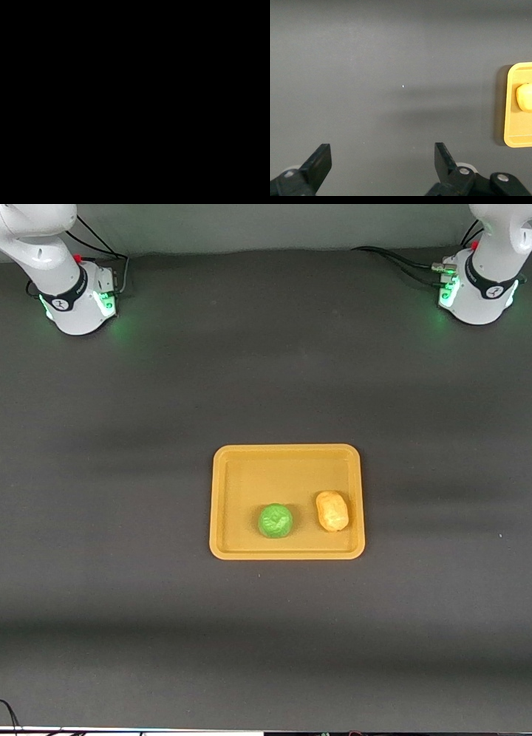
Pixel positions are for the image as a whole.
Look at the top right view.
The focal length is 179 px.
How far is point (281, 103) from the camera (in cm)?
53.6
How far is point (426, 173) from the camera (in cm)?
59.0
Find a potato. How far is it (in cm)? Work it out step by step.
Pixel: (528, 97)
Endpoints: (528, 83), (528, 112)
Apparent span = 112 − 83 = 29 px
Actual span ≈ 8.5 cm
Depth = focal length × actual span ÷ apparent span = 179 × 8.5 ÷ 29 = 52.5 cm
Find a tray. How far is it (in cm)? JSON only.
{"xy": [515, 138], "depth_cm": 56.5}
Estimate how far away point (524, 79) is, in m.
0.539
